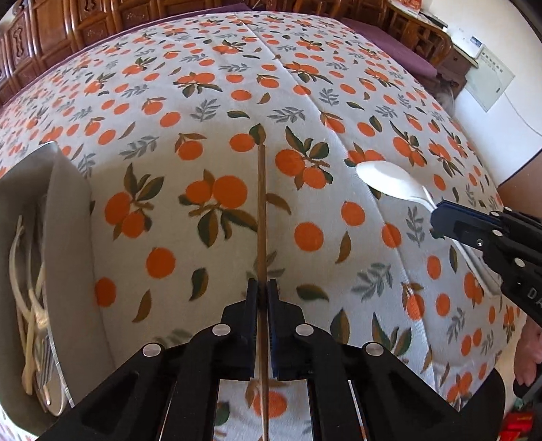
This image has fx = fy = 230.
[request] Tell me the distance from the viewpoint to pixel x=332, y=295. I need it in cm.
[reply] 13.8 centimetres.
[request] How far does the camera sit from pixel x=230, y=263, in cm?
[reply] 13.9 centimetres.
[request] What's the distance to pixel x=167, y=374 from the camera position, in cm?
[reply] 5.9 centimetres.
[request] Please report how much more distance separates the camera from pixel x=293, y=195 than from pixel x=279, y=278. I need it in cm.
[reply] 2.6 centimetres.
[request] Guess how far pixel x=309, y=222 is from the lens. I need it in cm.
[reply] 15.7 centimetres.
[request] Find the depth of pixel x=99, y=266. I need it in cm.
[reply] 12.4 centimetres.
